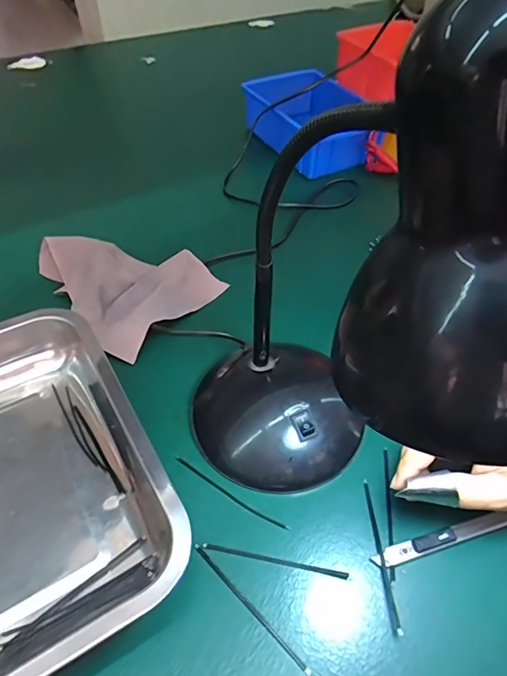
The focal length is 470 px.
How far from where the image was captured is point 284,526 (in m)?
0.323

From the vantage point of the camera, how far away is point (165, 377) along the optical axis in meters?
0.407

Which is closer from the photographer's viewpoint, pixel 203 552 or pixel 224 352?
pixel 203 552

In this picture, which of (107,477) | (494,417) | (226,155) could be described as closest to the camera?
(494,417)

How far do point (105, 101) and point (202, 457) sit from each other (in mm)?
922

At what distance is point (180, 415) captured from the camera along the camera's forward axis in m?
0.381

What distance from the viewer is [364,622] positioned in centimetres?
28.4

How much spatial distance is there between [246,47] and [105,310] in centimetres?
63.2

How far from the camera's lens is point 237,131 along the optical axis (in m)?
0.944

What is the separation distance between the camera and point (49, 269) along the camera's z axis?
1.595 feet

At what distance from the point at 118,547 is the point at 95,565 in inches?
0.67

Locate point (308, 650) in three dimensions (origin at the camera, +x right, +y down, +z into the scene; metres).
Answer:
(0.032, 0.183, 0.274)

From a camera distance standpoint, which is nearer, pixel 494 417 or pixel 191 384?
pixel 494 417

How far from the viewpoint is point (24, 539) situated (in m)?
0.317

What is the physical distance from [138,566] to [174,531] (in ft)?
0.153

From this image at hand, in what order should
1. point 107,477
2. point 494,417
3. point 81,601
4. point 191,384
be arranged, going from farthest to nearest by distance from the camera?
point 191,384 → point 107,477 → point 81,601 → point 494,417

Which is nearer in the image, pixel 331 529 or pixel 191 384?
pixel 331 529

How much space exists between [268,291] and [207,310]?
0.474 ft

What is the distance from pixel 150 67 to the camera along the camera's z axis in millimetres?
914

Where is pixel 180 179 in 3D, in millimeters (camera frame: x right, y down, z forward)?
(-173, -376, 1103)

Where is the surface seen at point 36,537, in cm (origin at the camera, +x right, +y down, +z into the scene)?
(-14.6, 13.5, 31.7)

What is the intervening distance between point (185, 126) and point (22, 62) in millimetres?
319

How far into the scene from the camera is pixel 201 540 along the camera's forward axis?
1.035 ft
